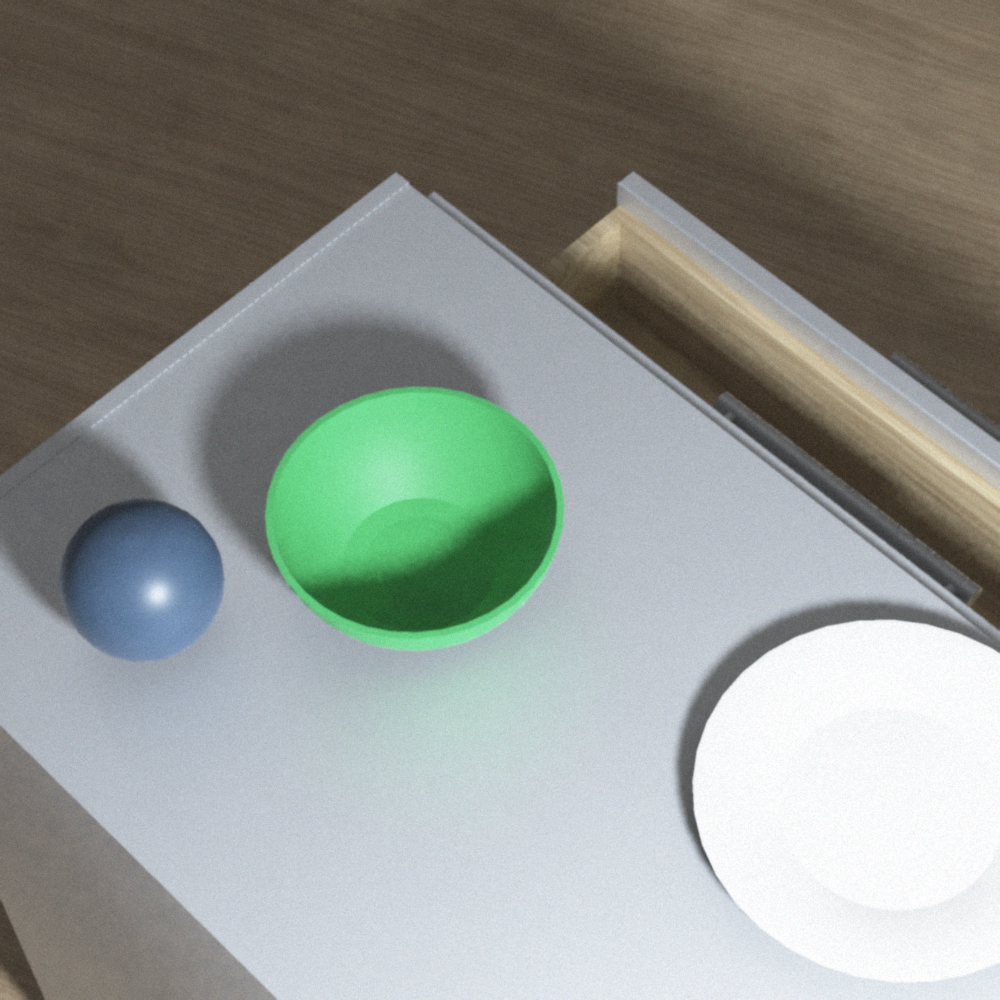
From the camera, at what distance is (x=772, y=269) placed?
1.88 metres

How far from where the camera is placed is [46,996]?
1.49 meters

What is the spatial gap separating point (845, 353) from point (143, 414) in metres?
0.37

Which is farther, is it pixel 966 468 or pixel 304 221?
pixel 304 221

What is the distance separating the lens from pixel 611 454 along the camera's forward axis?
1151 mm

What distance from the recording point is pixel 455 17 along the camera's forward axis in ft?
6.63

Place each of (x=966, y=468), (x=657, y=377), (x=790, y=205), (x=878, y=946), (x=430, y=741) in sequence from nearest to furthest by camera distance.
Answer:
(x=878, y=946) < (x=430, y=741) < (x=657, y=377) < (x=966, y=468) < (x=790, y=205)

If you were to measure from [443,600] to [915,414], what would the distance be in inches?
12.57

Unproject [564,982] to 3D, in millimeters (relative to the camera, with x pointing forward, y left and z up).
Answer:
(1018, -25, -188)

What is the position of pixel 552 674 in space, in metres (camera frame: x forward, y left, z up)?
(1.092, -0.022, -0.073)

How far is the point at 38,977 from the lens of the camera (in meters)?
1.47

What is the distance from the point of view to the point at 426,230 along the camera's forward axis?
1.22m

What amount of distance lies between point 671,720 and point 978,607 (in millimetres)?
321

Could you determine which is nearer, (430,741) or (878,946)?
(878,946)

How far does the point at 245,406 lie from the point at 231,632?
116 millimetres

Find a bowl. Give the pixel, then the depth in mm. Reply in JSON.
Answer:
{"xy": [415, 517], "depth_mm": 1131}

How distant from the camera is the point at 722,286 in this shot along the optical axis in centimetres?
136.8

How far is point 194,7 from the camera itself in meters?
2.03
